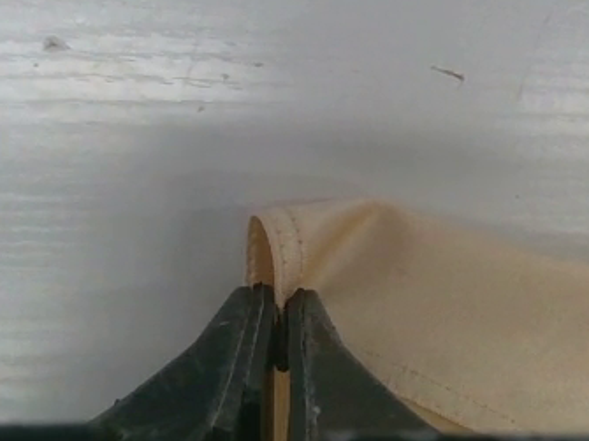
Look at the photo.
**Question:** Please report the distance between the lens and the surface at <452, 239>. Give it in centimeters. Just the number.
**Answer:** 16.7

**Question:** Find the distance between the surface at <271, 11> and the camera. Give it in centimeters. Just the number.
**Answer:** 15.4

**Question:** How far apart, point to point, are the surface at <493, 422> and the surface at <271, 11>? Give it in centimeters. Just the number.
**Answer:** 11.6

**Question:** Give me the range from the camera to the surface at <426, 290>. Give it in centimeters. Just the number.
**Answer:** 16.9

